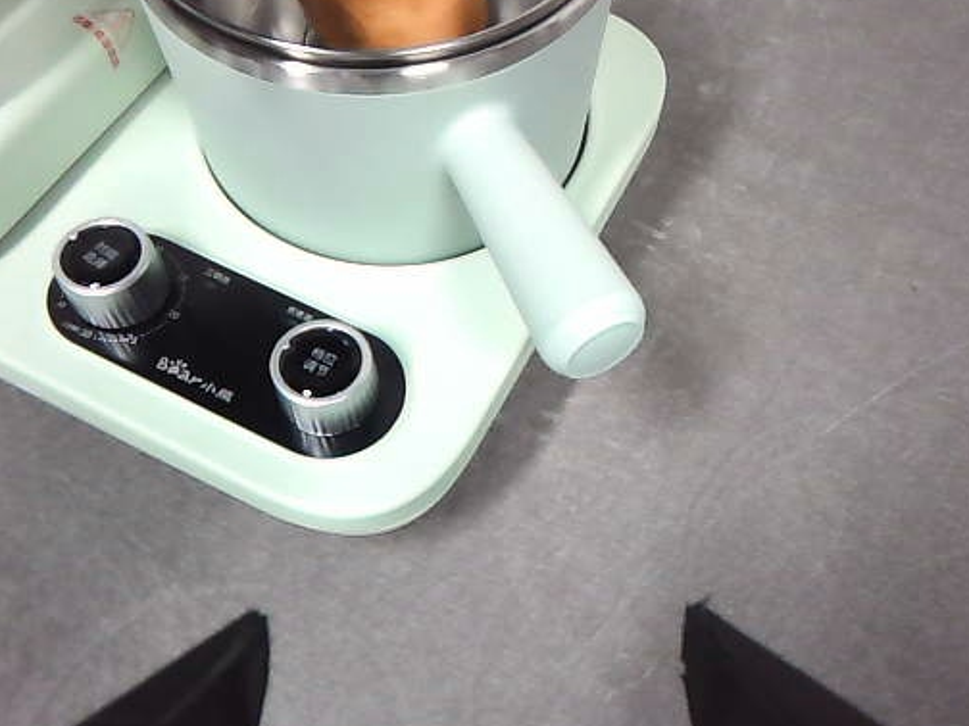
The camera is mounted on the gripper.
The three-part move needed to put the fingertips on the potatoes seen at <391, 0> is 1.0 inches to the left, 3.9 inches up and 7.8 inches forward.
Centering the claw on the steamer seen at <364, 106> means moving it 1.3 inches to the left and 2.7 inches up.
The axial distance from the jaws to the steamer seen at <364, 106> is 6.4 inches.
